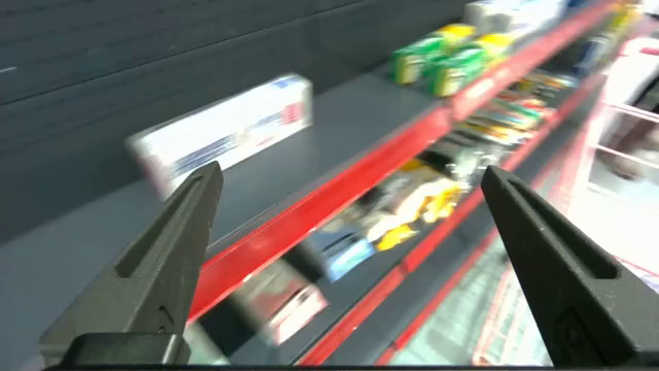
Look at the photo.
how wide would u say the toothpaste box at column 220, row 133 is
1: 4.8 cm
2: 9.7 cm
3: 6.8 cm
3
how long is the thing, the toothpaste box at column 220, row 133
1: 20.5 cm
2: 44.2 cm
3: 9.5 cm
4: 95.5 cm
1
